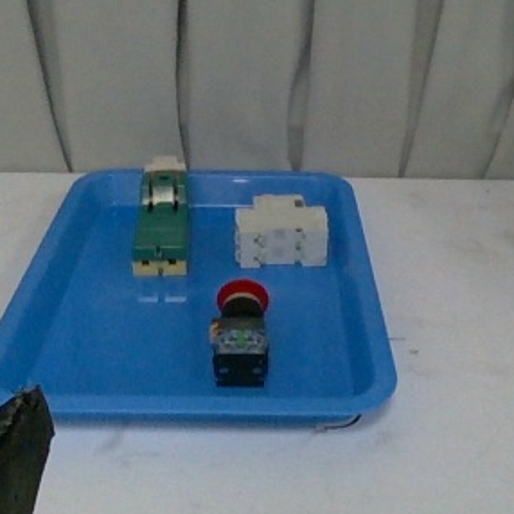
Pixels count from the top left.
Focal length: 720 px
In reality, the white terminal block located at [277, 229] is 3.0 inches wide.
